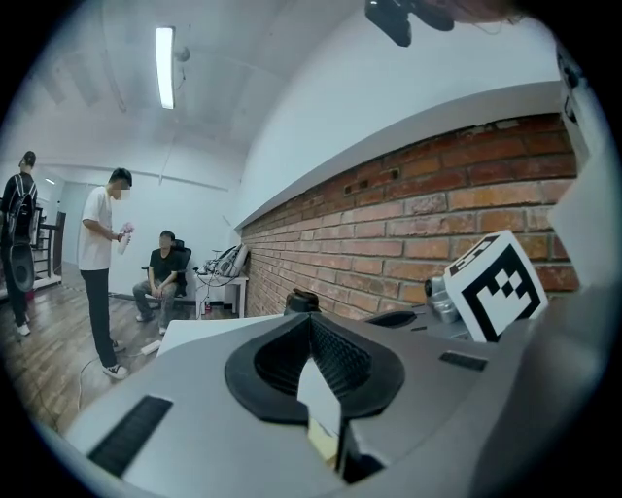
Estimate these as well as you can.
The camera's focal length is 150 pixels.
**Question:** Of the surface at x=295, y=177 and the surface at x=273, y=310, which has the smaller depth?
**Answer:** The surface at x=295, y=177

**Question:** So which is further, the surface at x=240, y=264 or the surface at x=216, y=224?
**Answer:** The surface at x=216, y=224

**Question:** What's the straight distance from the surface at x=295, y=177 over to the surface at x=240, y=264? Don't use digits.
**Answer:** One thousand three hundred twenty-six millimetres

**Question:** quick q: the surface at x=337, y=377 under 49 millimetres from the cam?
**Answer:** No

